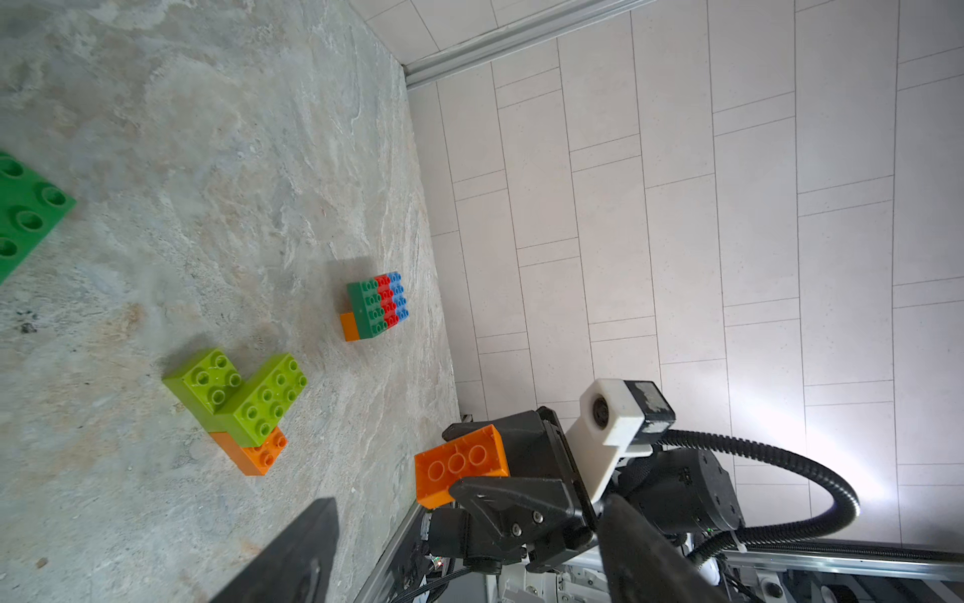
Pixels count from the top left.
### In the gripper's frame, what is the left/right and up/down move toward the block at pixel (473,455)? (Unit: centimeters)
0.3 cm to the right / 9.0 cm down

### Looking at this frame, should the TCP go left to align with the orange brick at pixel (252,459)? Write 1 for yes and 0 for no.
1

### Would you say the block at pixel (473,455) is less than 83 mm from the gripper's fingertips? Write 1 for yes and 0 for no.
0

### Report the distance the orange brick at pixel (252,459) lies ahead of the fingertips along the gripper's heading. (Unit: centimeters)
11.9 cm

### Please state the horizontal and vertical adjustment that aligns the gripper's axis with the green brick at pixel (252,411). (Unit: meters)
0.153 m to the left / 0.076 m down

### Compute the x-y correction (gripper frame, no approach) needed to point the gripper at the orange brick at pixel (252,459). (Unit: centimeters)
16.2 cm to the left / 11.7 cm down

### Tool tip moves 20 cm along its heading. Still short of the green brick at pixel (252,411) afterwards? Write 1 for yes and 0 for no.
0

